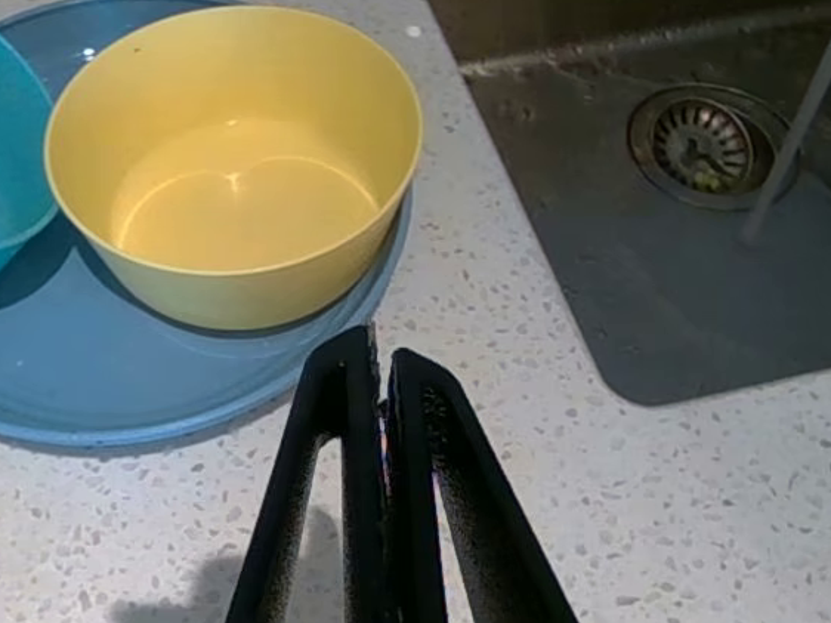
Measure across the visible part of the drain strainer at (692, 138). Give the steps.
Real span ≈ 9.0 cm
Endpoints: (632, 115), (770, 169)
Span in the image = √((770 - 632)² + (169 - 115)²) = 148 px
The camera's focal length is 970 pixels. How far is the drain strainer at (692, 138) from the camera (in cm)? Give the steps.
Depth = focal length × real span / span in the image = 970 × 9.0 / 148 = 59.0 cm
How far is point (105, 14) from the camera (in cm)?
38.0
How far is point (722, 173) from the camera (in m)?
0.592
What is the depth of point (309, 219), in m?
0.334
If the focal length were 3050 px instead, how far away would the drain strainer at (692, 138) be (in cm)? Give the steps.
Depth = focal length × real span / span in the image = 3050 × 9.0 / 148 = 185.5 cm
